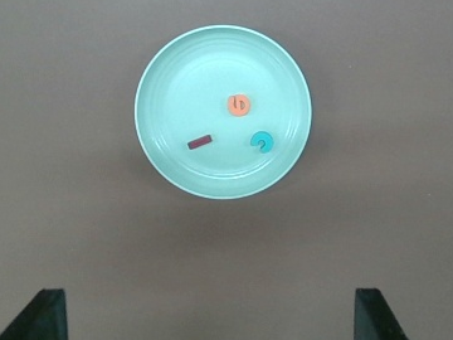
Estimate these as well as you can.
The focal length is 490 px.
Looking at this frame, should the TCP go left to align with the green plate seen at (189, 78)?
Yep.
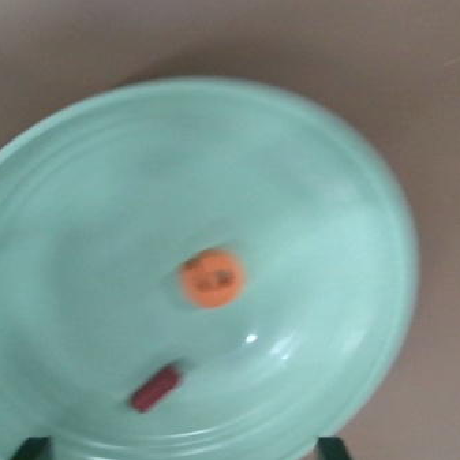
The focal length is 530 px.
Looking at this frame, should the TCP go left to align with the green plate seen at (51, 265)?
Yep.
